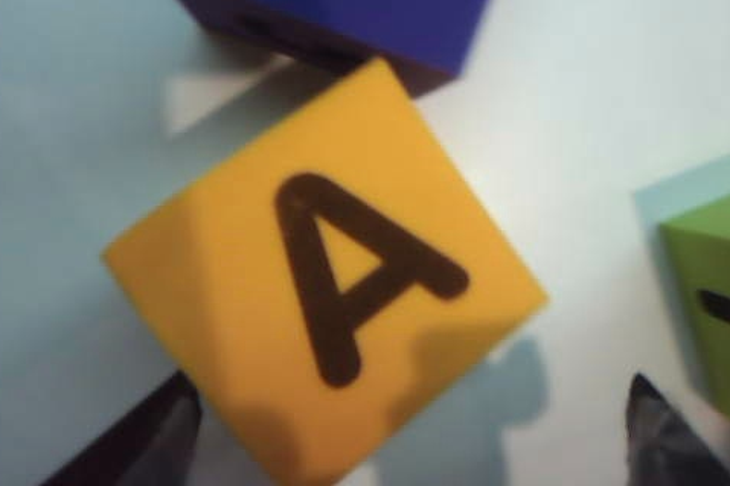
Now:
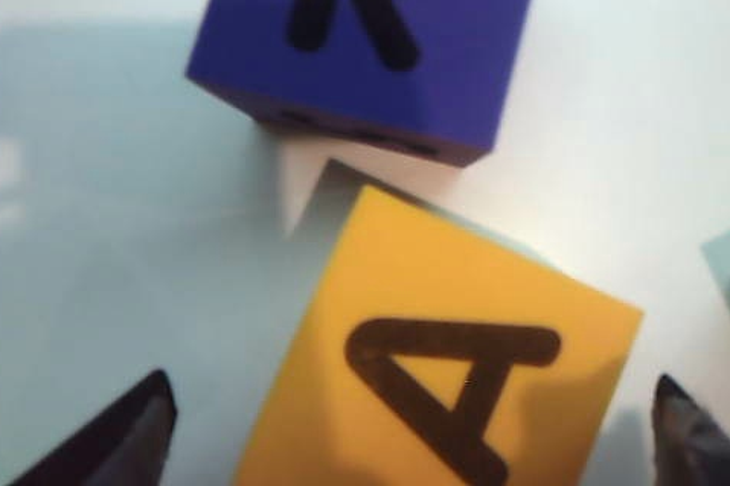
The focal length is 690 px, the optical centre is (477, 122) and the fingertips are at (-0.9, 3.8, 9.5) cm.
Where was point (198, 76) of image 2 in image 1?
out of view
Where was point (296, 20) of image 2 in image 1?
out of view
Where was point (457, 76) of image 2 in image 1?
out of view
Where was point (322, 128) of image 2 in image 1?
[277, 42]
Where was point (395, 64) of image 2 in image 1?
out of view
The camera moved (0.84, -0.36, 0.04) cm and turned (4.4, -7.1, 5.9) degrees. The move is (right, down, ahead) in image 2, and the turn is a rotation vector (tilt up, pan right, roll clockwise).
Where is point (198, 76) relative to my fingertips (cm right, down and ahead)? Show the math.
In image 1: out of view, so can't triangulate
Estimated depth ≈ 10.5 cm
Right of the camera = (x − centre x) × depth / focal length = (198 − 477) × 10.5 / 690 = -4.2 cm
Down from the camera = (y − centre y) × depth / focal length = (76 − 122) × 10.5 / 690 = -0.7 cm
Offset = (right, down, depth) − fingertips = (-4.2, -0.7, 10.5) − (-0.9, 3.8, 9.5) = (-3.3, -4.5, 1.0) cm
Between the fingers? no
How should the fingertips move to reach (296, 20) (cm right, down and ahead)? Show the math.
In image 1: out of view, so can't triangulate
Estimated depth ≈ 10.6 cm
Right of the camera = (x − centre x) × depth / focal length = (296 − 477) × 10.6 / 690 = -2.8 cm
Down from the camera = (y − centre y) × depth / focal length = (20 − 122) × 10.6 / 690 = -1.6 cm
Offset = (right, down, depth) − fingertips = (-2.8, -1.6, 10.6) − (-0.9, 3.8, 9.5) = (-1.9, -5.4, 1.1) cm
Between the fingers? no
